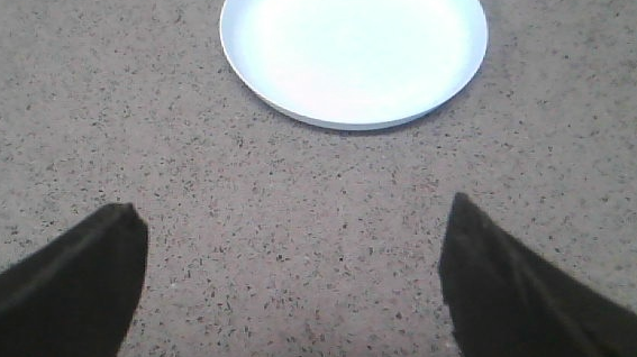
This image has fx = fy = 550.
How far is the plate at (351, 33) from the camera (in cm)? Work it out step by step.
Actual span ≈ 18.0 cm
Edge pixels: (220, 34), (487, 34)
Span in the image = 487 - 220 = 267 px
Depth = focal length × actual span / span in the image = 550 × 18.0 / 267 = 37.1 cm
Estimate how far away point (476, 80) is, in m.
0.374
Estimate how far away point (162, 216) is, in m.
0.314
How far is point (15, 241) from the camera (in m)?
0.306
